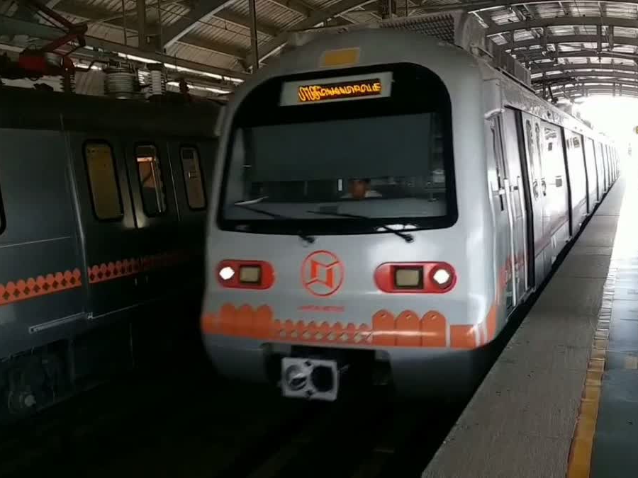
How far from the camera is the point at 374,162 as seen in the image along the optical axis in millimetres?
4683

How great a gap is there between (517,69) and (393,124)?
2841 millimetres

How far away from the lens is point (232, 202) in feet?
16.5

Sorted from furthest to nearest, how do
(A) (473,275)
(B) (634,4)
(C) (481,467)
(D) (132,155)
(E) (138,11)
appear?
(B) (634,4) → (E) (138,11) → (D) (132,155) → (A) (473,275) → (C) (481,467)

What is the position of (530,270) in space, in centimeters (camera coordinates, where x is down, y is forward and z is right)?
(27, 623, 182)

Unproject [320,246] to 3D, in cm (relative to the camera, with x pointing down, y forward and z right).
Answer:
(5, 461, 1)

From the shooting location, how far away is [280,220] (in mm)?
4782

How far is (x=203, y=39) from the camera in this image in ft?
66.8

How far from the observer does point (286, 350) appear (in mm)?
4824

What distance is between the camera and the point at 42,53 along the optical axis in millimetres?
6776

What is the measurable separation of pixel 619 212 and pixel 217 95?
401 inches

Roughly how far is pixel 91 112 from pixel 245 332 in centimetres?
288

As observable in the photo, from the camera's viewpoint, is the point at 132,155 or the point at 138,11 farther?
the point at 138,11

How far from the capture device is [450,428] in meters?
5.31

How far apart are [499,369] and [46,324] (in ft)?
11.5

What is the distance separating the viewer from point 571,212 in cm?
997

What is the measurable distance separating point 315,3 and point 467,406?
17907mm

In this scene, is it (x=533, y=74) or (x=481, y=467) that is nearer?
(x=481, y=467)

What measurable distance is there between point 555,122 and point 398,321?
206 inches

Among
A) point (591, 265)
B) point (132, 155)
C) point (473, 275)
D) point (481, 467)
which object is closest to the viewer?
point (481, 467)

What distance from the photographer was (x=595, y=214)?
16759 millimetres

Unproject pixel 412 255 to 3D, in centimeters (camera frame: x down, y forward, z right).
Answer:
(10, 445, 58)

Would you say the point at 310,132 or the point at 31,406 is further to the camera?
the point at 31,406
